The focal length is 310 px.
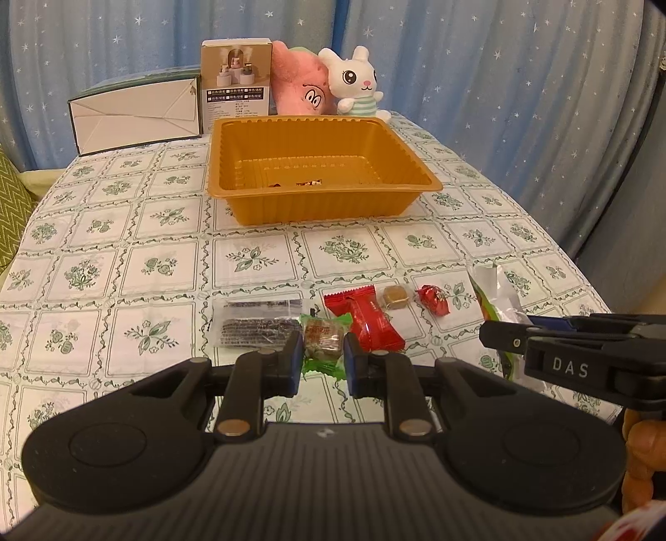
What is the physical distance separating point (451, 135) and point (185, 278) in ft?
2.999

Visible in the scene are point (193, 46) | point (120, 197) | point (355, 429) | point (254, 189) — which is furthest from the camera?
point (193, 46)

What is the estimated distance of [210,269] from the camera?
0.299 m

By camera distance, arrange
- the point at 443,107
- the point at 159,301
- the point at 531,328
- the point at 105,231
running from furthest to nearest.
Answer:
the point at 443,107
the point at 105,231
the point at 159,301
the point at 531,328

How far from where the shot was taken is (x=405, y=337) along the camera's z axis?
10.49 inches

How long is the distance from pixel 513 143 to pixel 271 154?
0.891m

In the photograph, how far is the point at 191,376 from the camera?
81 millimetres

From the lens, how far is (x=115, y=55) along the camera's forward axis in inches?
23.86

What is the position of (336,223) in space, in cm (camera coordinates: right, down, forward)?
(1.3, -4.8, 37.4)

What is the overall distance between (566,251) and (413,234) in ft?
3.875

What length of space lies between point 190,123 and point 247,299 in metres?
0.410

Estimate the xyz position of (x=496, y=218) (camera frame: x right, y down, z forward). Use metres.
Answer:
(0.272, -0.071, 0.435)

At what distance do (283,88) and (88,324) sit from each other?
53.2 cm

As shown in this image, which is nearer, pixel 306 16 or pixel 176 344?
pixel 176 344

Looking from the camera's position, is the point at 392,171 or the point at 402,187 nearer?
the point at 402,187

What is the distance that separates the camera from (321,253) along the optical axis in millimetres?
332

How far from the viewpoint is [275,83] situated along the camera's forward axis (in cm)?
54.3

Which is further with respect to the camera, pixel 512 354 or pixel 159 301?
pixel 159 301

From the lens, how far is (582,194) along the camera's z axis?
0.873m

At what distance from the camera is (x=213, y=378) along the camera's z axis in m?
0.088

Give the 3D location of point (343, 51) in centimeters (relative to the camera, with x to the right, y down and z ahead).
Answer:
(4.6, -53.5, 65.3)

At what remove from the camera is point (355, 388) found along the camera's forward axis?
94 mm

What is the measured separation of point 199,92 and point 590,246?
147.7 centimetres
